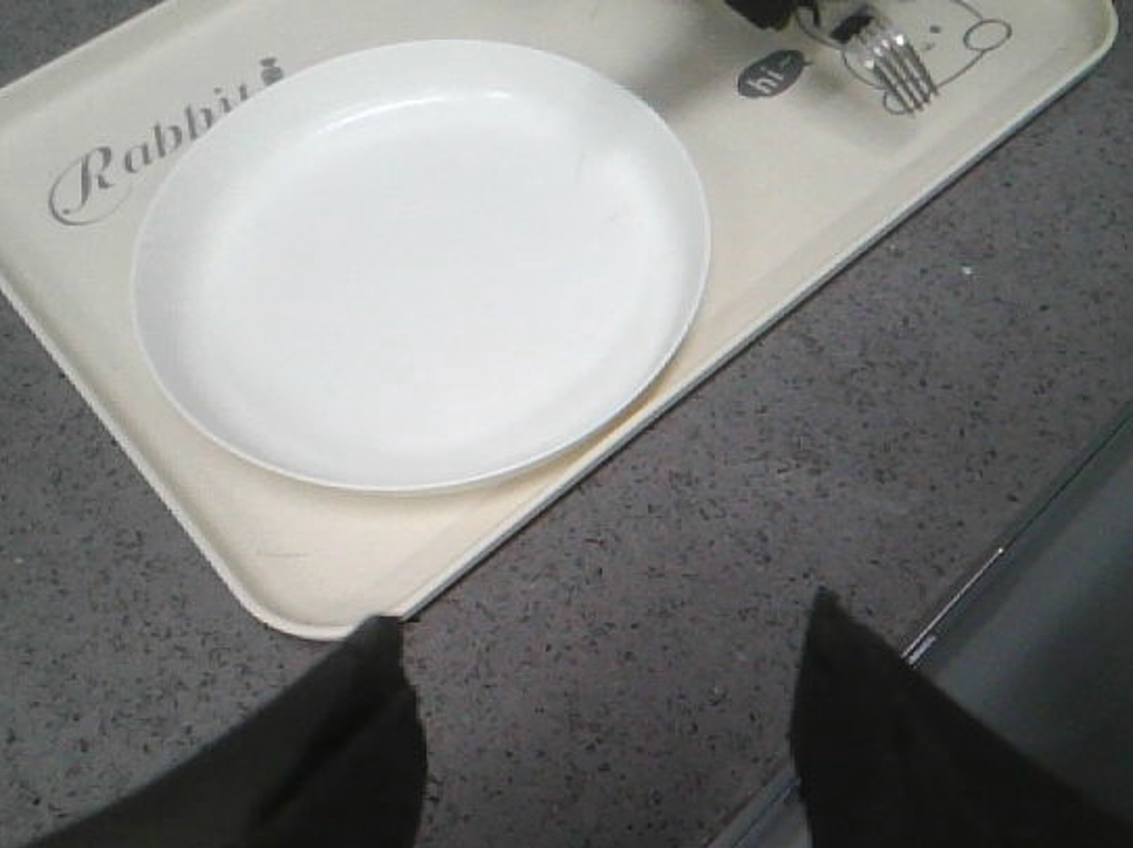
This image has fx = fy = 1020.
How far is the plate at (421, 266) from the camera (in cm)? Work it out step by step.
True span ≈ 18.4 cm
Opposite edges: (134, 265), (707, 265)
Span in the image = 707 - 134 = 573 px
Distance = focal length · true span / span in the image = 1020 · 18.4 / 573 = 32.8 cm
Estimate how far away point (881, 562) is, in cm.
29.3
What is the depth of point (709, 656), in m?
0.281
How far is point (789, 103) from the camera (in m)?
0.382
